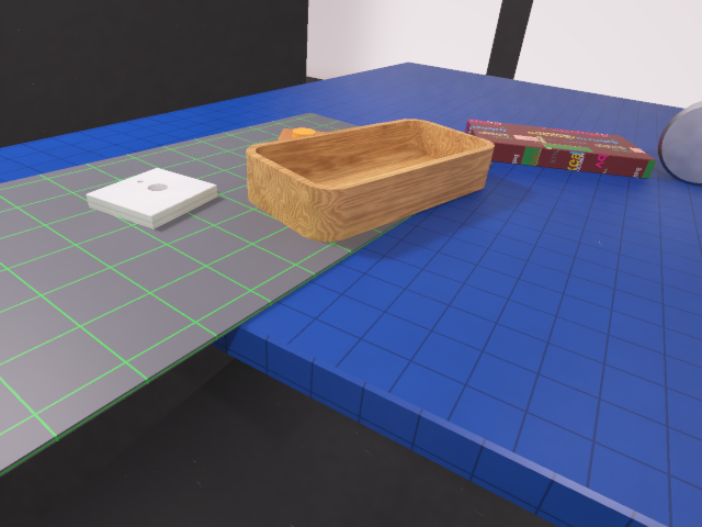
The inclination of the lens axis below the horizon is 31 degrees.
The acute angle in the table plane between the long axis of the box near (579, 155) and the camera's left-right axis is 5 degrees.
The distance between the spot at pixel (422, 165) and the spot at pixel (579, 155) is 9.3 inches.
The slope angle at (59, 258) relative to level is 0 degrees.
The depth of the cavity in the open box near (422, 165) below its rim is 1.2 inches.
